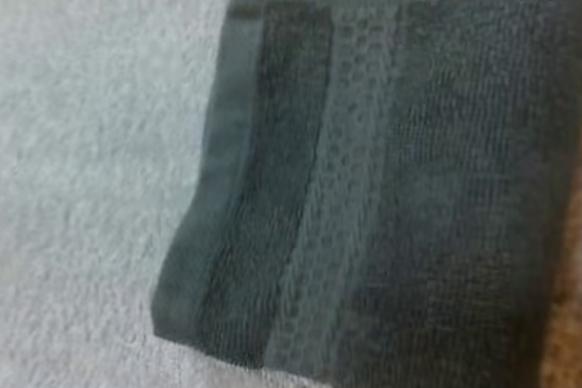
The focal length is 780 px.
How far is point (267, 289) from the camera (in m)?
0.284
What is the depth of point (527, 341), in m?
0.246
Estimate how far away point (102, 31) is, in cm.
34.4
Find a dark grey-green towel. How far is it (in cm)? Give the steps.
Location: (365, 247)
Edge pixels: (206, 116), (564, 207)
Apparent size = √((564 - 206)² + (207 - 116)²) = 369 px
Real size ≈ 13.5 cm
Depth = focal length · real size / apparent size = 780 · 13.5 / 369 = 28.5 cm
